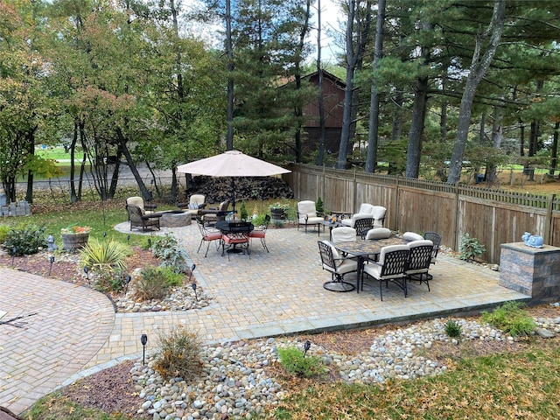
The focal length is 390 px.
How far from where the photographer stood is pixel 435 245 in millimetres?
7469

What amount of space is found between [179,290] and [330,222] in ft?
16.7

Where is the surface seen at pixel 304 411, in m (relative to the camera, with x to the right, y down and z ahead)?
(0.22, 1.80, 3.46)

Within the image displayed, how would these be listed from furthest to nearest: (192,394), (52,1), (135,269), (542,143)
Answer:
(542,143) > (52,1) > (135,269) > (192,394)

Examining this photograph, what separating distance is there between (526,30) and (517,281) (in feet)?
24.9

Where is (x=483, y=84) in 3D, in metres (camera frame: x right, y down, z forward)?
(6.79, -4.19, 12.97)

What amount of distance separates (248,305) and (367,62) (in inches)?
752

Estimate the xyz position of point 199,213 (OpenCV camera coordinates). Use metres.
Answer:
(-2.69, 0.10, 13.07)

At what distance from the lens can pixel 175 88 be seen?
57.3ft

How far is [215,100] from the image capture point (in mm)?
18000

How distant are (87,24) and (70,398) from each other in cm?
1511

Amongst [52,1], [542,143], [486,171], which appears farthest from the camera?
[542,143]

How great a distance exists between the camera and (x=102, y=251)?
24.1 feet

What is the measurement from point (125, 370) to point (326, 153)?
20.4 meters

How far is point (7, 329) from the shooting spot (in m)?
4.99

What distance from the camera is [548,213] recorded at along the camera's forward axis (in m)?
6.64

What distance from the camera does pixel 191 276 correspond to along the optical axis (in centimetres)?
720

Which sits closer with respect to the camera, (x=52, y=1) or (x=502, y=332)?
(x=502, y=332)

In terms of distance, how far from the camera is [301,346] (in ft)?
15.0

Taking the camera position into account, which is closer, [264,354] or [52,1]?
[264,354]

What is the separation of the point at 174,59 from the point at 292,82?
5.50m

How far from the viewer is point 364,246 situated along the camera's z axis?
6.91 meters
